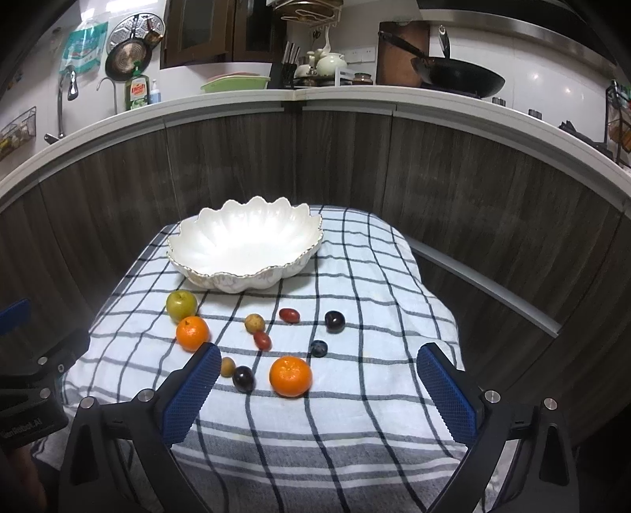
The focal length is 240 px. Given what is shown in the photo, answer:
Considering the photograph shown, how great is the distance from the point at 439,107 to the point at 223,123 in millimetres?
574

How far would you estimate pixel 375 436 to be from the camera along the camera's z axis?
0.190m

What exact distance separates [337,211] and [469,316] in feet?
1.480

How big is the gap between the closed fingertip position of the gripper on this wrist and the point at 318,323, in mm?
199

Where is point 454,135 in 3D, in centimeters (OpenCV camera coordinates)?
(29.4, -29.6, 40.3)

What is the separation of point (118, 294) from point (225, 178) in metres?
0.480

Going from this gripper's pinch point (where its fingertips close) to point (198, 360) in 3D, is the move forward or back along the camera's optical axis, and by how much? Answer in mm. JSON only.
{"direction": "back", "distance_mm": 40}

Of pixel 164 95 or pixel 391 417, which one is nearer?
pixel 391 417

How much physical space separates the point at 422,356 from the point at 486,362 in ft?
2.176

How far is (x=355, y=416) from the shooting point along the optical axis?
0.214 meters

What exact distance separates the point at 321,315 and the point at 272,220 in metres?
0.264

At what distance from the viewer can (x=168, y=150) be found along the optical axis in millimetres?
505

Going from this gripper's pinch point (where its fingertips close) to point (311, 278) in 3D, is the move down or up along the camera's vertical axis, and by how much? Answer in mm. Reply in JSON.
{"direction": "up", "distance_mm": 27}

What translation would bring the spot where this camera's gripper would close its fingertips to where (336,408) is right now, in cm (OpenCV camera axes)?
(1.8, 10.4, 9.6)

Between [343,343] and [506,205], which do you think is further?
[506,205]

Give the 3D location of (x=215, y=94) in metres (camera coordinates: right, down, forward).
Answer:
(-0.282, -0.489, 0.488)

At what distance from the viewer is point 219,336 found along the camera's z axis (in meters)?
0.301

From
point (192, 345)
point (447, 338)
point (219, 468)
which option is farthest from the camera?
point (447, 338)

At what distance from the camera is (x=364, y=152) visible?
23.58 inches

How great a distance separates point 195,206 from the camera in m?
0.651

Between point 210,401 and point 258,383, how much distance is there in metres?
0.060

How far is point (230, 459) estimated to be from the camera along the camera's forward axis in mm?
173

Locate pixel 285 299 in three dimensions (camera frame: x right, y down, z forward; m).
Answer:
(-0.050, 0.040, 0.365)

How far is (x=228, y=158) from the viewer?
647mm

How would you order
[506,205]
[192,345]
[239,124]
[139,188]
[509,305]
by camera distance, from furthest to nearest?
1. [239,124]
2. [139,188]
3. [509,305]
4. [506,205]
5. [192,345]

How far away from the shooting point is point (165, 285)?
0.377 meters

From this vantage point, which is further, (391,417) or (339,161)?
(339,161)
